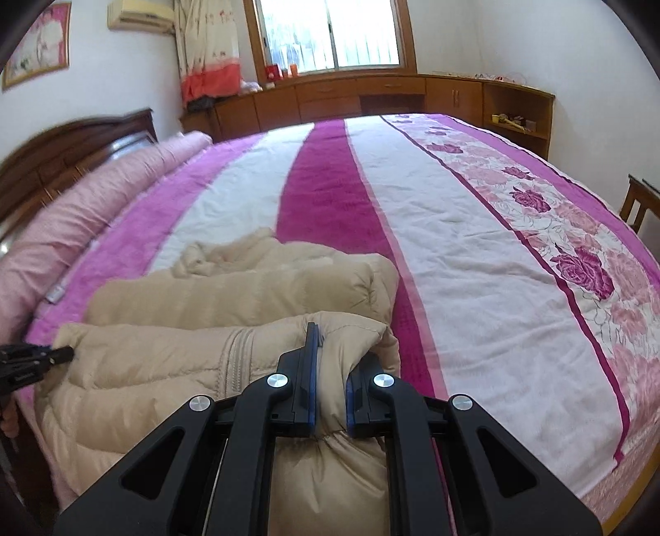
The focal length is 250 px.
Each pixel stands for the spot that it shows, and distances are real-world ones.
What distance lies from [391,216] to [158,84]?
244.9 centimetres

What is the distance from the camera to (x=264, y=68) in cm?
191.6

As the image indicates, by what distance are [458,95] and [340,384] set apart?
2.38 metres

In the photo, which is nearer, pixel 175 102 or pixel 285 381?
pixel 285 381

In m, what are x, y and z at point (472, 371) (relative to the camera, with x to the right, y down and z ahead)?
(0.133, 0.093, 0.195)

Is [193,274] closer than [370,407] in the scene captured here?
No

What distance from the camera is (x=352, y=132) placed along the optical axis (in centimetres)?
97.6

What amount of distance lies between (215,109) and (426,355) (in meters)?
2.50

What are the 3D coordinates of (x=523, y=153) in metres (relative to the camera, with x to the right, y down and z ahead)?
(0.677, -0.405, 0.621)

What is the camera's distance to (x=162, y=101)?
1.53 m

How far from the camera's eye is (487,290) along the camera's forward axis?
0.26 metres

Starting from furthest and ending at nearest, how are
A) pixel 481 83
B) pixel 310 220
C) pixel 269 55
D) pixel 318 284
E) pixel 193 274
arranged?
pixel 269 55, pixel 481 83, pixel 310 220, pixel 193 274, pixel 318 284

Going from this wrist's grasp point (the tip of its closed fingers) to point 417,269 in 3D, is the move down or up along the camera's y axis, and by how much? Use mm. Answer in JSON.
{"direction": "up", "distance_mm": 38}

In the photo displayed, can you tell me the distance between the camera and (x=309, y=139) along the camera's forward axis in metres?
1.00

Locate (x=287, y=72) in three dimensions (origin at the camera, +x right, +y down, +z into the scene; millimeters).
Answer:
(-407, -2017, 2003)

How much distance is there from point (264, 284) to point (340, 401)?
168mm

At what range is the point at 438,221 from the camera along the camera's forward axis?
370 mm

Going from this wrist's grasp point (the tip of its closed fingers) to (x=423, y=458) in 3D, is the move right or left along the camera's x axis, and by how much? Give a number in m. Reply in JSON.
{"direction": "right", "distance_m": 0.021}

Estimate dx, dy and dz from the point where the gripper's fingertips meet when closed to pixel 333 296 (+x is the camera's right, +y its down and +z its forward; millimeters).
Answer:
(3, -15, 81)

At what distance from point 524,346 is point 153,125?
2.44 m

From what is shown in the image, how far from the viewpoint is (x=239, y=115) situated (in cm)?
188.6

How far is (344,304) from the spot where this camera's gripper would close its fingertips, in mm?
79

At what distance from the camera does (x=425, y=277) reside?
0.29 metres

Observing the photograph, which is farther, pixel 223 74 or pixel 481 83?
pixel 223 74

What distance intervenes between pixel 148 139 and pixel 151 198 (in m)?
1.13

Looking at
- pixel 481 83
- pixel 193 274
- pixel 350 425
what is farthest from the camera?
pixel 481 83

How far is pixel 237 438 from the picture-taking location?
0.05 m
